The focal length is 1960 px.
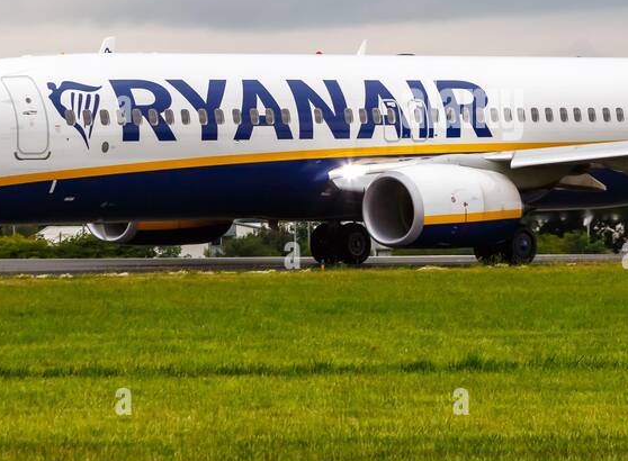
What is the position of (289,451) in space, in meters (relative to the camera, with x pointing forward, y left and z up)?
(13.99, 0.17, -1.56)

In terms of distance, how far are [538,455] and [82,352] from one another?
9016 millimetres

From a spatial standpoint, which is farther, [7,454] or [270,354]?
[270,354]

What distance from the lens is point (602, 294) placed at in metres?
30.5

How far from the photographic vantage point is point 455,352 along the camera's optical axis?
21222mm

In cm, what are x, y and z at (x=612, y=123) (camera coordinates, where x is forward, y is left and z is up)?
(4594, -706, 254)

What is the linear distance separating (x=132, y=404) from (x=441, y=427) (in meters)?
3.19

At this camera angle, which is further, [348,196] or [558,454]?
[348,196]

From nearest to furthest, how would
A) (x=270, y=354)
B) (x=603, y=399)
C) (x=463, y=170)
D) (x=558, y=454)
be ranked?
(x=558, y=454) → (x=603, y=399) → (x=270, y=354) → (x=463, y=170)

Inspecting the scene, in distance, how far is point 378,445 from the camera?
14.3 m

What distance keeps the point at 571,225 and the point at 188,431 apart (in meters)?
41.7

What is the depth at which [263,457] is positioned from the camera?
13.7m

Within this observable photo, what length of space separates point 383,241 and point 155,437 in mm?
24413

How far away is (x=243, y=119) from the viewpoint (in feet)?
127

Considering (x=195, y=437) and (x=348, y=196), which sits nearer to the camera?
(x=195, y=437)

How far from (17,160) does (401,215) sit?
855 cm

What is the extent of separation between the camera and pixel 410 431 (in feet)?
49.1

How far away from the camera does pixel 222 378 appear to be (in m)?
19.2

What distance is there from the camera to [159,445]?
46.8ft

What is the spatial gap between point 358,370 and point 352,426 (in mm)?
4724

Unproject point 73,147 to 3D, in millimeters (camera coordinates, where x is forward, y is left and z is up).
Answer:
(36312, 4391, 1522)

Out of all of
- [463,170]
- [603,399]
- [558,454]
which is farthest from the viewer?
[463,170]

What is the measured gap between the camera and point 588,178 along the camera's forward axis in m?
42.4
